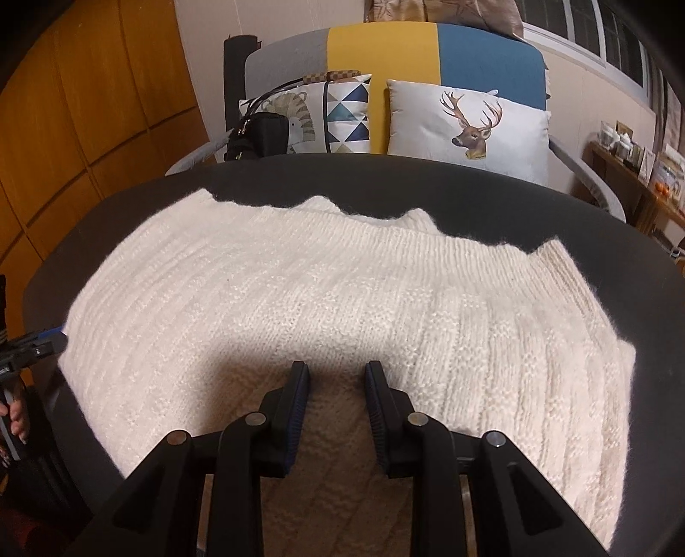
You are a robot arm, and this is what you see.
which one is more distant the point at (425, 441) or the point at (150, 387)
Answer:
the point at (150, 387)
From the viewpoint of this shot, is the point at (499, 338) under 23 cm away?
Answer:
yep
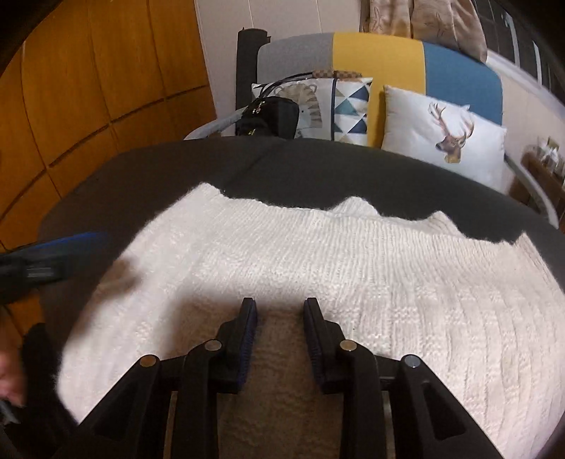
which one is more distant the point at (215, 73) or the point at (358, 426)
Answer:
the point at (215, 73)
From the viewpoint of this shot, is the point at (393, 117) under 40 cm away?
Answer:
nope
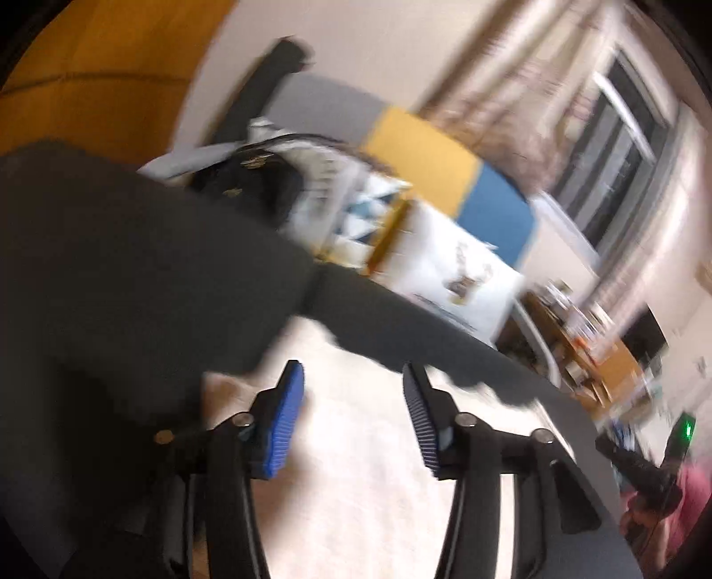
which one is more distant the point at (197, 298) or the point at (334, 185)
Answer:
the point at (334, 185)
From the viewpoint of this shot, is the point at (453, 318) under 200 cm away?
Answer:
yep
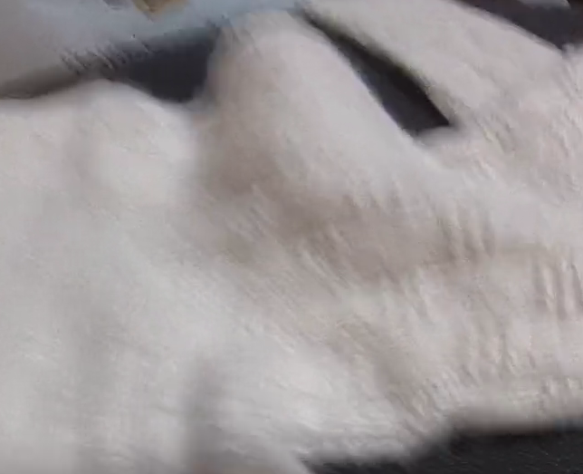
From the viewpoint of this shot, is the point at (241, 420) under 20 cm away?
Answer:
yep
